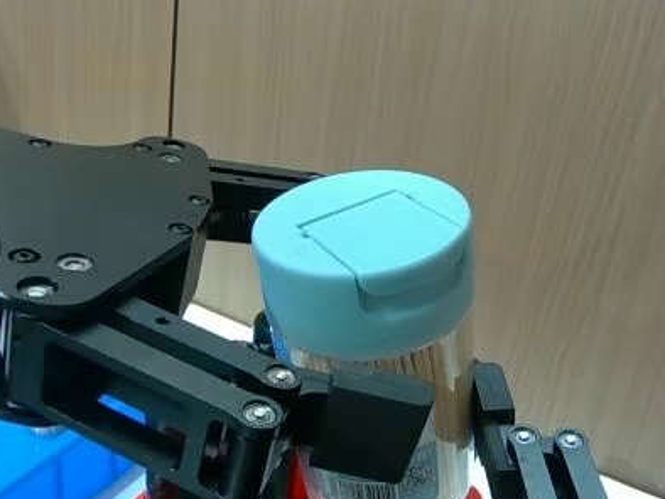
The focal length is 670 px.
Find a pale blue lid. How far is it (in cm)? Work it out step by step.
Pixel: (362, 252)
Edges: (261, 272), (471, 257)
Apparent span = sqrt((471 - 261)**2 + (272 - 257)**2) = 211 px
Physical span ~ 4.1 cm
Depth = focal length * physical span / apparent span = 670 * 4.1 / 211 = 13.0 cm
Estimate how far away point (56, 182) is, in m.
0.142
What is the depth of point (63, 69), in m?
0.741
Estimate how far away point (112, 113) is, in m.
0.722
